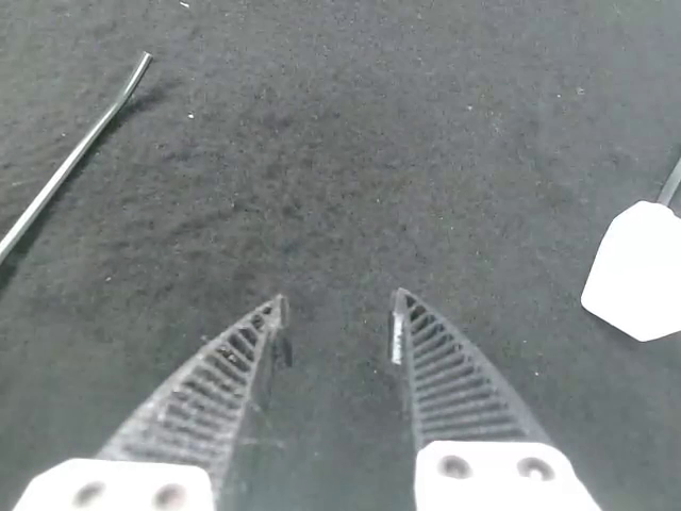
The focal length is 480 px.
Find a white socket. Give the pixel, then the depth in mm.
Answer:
(638, 272), 182 mm

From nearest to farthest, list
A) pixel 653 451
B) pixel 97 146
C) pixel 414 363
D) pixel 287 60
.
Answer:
1. pixel 414 363
2. pixel 653 451
3. pixel 97 146
4. pixel 287 60

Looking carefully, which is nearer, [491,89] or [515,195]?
[515,195]

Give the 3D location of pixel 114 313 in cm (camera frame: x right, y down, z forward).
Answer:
(-7.7, 2.3, 16.9)

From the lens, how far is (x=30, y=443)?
15.0 centimetres

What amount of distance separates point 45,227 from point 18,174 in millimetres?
26

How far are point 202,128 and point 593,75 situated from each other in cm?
19.2

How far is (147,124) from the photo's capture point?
0.659 feet

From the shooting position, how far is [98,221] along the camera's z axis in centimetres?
18.1

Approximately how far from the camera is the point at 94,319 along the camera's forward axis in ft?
0.55

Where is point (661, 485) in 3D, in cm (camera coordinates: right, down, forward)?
(11.4, 8.3, 16.7)

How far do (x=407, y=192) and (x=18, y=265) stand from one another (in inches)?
5.85

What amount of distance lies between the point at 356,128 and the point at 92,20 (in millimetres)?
129

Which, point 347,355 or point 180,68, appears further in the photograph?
point 180,68

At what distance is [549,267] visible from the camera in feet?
0.65

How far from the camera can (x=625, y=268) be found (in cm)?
18.5

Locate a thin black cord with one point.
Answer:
(75, 160)

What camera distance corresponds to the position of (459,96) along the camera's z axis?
22.7cm

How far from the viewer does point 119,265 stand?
0.18m
